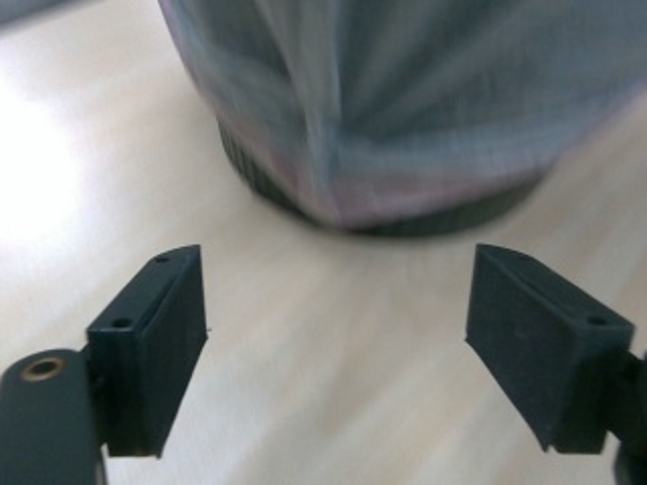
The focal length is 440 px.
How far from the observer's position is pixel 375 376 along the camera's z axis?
0.180 metres

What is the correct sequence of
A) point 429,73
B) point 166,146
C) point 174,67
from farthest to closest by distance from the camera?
1. point 174,67
2. point 166,146
3. point 429,73

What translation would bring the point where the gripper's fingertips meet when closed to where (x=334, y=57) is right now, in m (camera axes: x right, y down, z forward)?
(-0.001, -0.064, 0.021)

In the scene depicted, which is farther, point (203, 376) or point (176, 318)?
point (203, 376)

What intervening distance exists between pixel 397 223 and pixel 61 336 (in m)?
0.154

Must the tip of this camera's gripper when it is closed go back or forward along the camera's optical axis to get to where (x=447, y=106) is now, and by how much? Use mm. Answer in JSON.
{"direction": "forward", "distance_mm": 32}

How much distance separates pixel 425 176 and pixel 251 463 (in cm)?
12.5

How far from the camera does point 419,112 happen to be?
0.147m

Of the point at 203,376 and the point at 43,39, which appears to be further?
the point at 43,39

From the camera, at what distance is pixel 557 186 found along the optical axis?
0.806 feet

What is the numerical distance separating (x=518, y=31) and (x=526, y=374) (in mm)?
96

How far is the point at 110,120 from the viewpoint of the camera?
0.260 m

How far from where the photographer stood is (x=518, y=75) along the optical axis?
5.41 inches

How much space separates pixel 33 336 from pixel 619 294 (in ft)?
0.865

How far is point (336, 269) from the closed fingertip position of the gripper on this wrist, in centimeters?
9.5

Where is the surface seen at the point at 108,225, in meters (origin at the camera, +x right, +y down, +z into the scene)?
(-0.108, -0.009, 0.215)

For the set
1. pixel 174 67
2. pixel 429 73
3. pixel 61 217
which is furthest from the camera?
pixel 174 67

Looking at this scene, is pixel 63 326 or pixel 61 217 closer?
pixel 63 326

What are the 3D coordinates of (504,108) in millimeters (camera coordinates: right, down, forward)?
(60, -45, 148)

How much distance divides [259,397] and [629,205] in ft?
0.712

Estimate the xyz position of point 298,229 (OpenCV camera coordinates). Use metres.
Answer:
(-0.013, -0.007, 0.220)

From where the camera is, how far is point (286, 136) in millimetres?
174

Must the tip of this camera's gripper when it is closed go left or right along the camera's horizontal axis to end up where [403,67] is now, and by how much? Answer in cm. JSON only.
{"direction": "right", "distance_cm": 2.0}

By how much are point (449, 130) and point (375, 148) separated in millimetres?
27

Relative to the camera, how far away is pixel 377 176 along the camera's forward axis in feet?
0.564

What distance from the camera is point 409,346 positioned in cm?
18.9

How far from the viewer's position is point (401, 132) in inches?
6.09
